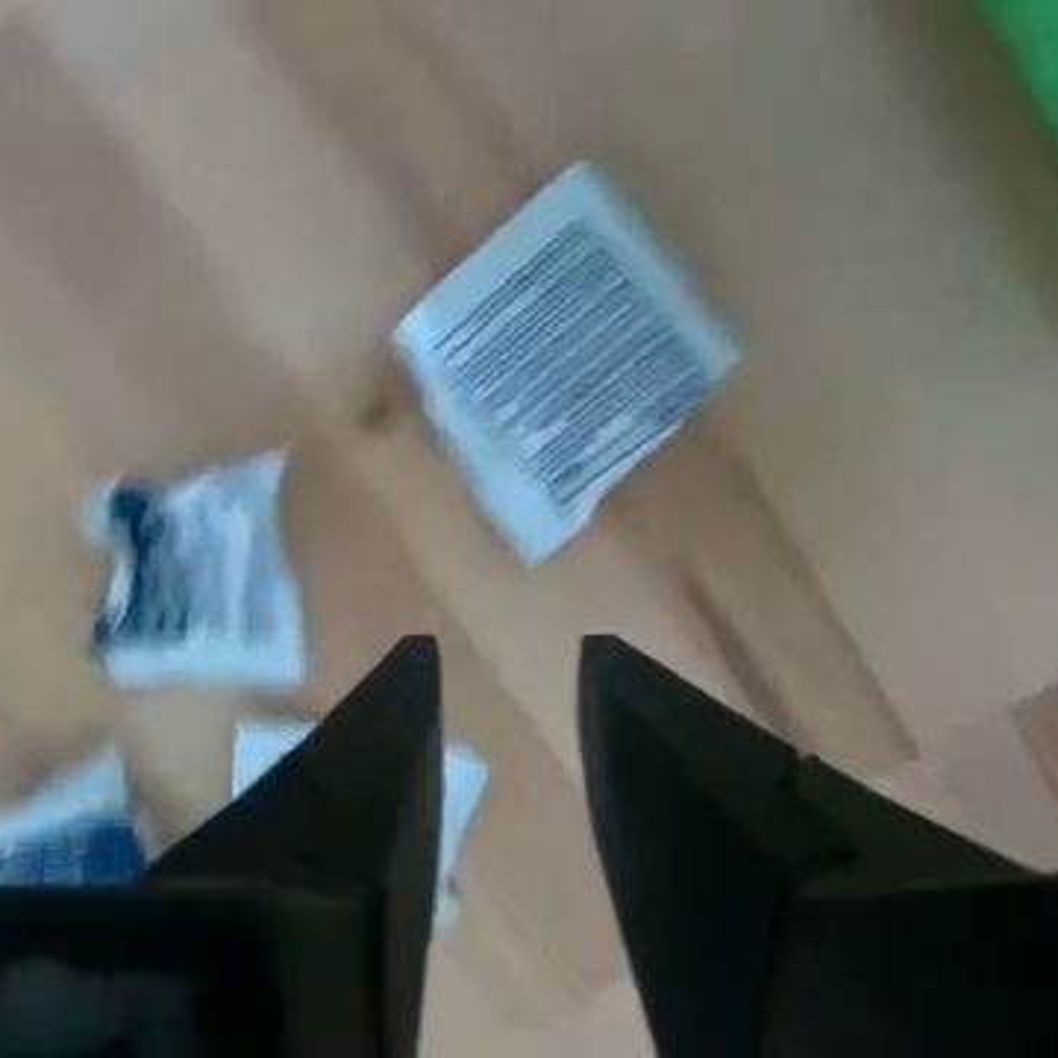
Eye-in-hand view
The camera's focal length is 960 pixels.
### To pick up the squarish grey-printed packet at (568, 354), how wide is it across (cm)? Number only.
5.0

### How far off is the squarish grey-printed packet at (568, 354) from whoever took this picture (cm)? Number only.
16.6

